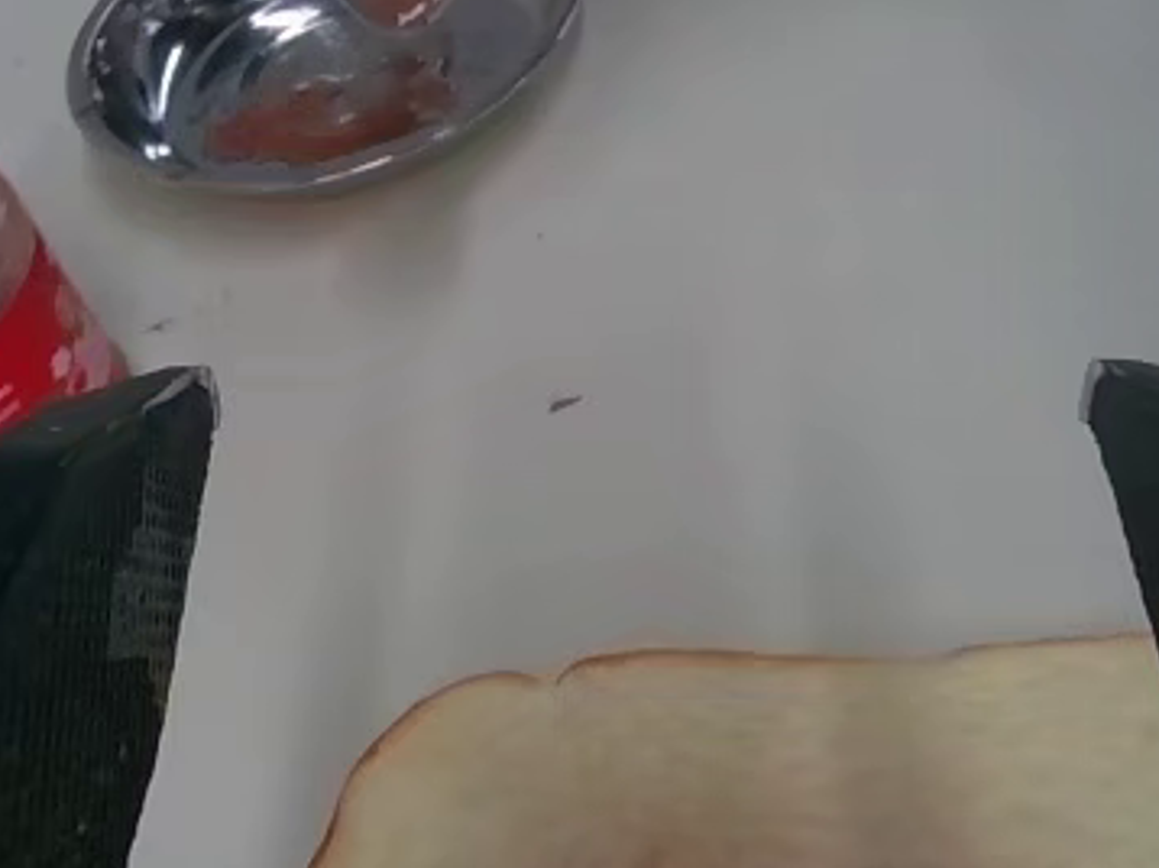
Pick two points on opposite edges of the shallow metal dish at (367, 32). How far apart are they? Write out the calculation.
Physical span ≈ 13.4 cm
Opposite edges: (72, 59), (578, 13)
Span in pixels = sqrt((578 - 72)^2 + (59 - 13)^2) = 508 px
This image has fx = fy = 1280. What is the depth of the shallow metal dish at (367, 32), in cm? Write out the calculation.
Distance from the camera = focal length * physical span / span in pixels = 1280 * 13.4 / 508 = 33.8 cm
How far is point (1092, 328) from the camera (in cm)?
25.1
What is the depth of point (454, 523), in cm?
24.6
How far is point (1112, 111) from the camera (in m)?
0.293
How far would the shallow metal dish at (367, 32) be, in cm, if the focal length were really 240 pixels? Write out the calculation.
Distance from the camera = focal length * physical span / span in pixels = 240 * 13.4 / 508 = 6.3 cm
